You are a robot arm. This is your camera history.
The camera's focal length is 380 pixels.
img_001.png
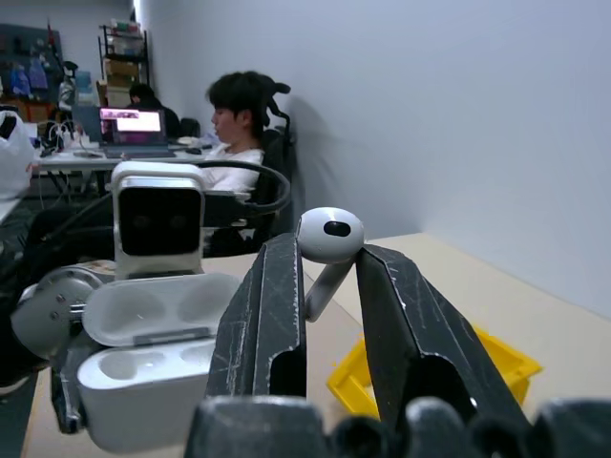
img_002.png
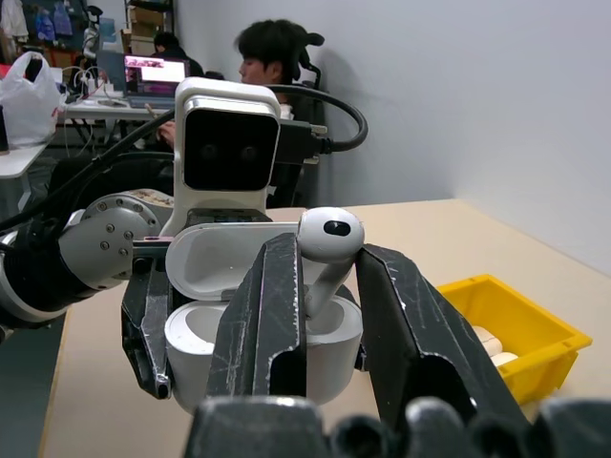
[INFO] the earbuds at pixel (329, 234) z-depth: 0.09 meters
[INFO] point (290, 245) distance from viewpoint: 0.09 meters
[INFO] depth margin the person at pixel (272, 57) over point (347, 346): 1.13 meters
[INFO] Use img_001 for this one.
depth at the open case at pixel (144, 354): 0.12 meters
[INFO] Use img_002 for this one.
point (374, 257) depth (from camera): 0.08 meters
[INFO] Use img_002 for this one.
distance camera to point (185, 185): 0.17 meters
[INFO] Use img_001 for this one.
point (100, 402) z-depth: 0.11 meters
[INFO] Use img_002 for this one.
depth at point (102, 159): 0.21 meters
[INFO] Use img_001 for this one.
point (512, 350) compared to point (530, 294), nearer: point (512, 350)
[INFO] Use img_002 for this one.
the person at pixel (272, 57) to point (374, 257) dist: 1.29 meters
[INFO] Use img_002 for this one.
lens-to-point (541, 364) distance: 0.32 meters
